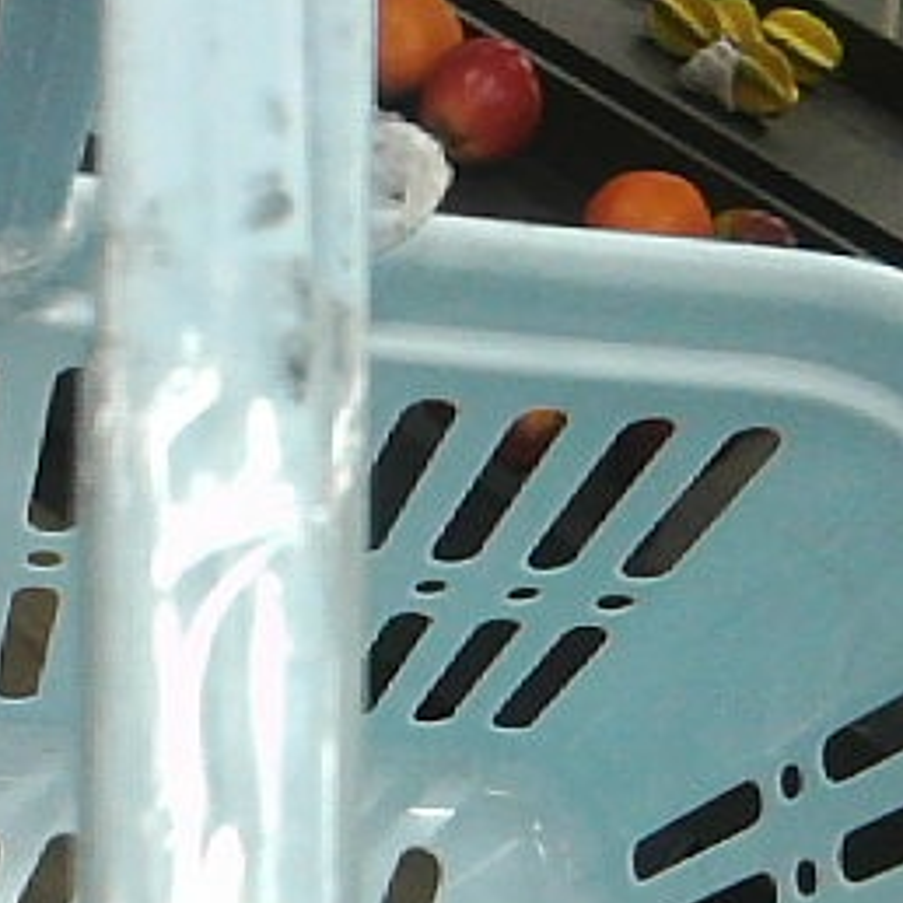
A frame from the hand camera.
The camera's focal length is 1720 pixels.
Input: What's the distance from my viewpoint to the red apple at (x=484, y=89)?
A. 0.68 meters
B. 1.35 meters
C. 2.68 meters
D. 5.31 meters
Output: B.
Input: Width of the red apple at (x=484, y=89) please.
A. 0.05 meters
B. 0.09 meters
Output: B.
